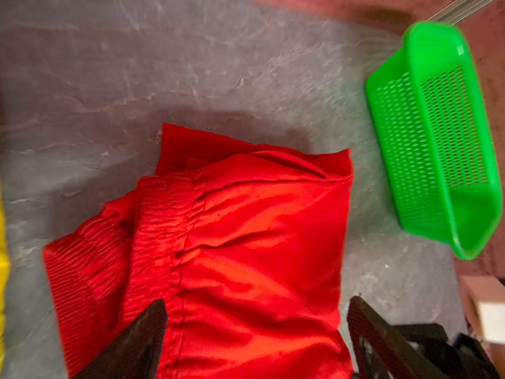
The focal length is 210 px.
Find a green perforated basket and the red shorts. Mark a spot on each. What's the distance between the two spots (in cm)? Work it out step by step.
Green perforated basket: at (460, 161), depth ≈ 48.2 cm
Red shorts: at (224, 237), depth ≈ 20.2 cm
Offset in the image plane ≈ 50.1 cm
Depth offset = 48.2 - 20.2 = 28.0 cm
Total distance = √(offset in the image plane² + depth offset²) = √(50.1² + 28.0²) = 57.4 cm
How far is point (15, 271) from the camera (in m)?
0.17
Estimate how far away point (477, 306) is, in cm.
13.7
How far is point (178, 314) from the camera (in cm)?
18.1
